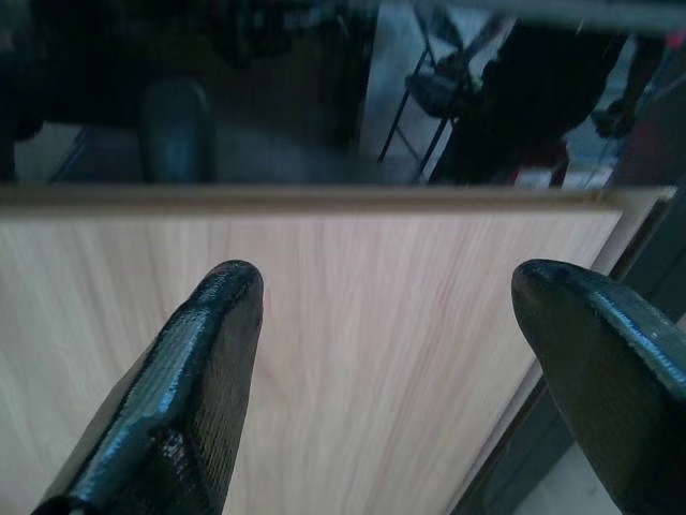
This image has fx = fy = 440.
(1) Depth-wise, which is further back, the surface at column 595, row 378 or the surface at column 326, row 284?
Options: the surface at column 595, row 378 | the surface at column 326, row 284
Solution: the surface at column 326, row 284
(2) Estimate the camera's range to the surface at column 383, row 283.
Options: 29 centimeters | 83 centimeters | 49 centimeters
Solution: 29 centimeters
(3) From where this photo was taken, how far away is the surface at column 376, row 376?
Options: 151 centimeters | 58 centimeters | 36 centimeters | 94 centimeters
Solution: 36 centimeters
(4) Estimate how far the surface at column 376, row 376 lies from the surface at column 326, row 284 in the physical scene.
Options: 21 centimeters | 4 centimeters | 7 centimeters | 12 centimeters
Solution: 12 centimeters
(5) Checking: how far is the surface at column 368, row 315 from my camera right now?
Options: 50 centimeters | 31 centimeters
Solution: 31 centimeters
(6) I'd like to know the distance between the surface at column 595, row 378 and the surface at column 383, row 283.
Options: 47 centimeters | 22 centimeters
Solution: 22 centimeters
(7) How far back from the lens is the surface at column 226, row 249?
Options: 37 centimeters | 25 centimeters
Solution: 25 centimeters
